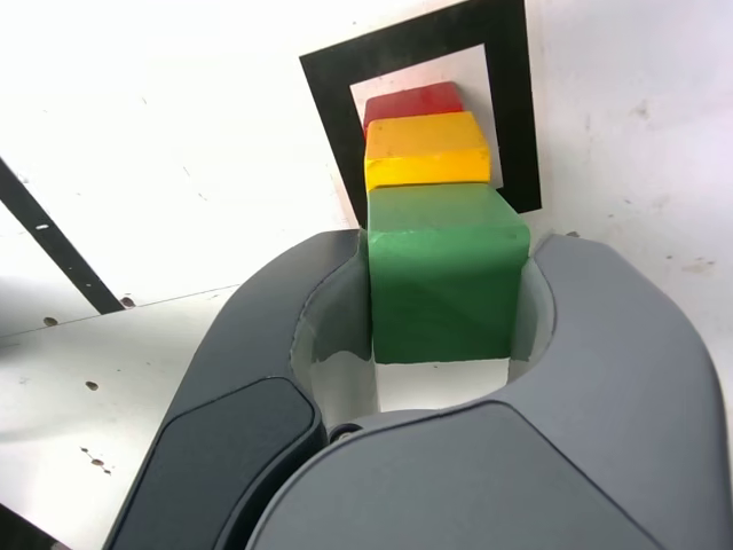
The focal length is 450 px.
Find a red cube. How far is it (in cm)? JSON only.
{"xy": [410, 104], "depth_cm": 19.5}
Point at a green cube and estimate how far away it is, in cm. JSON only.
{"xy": [442, 281], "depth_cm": 10.5}
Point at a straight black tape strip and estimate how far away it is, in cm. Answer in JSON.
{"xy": [53, 234], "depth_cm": 26.2}
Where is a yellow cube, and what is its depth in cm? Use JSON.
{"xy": [427, 148], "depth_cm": 13.8}
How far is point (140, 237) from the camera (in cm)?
26.1
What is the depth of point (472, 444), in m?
0.06
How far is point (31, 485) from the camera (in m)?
0.45
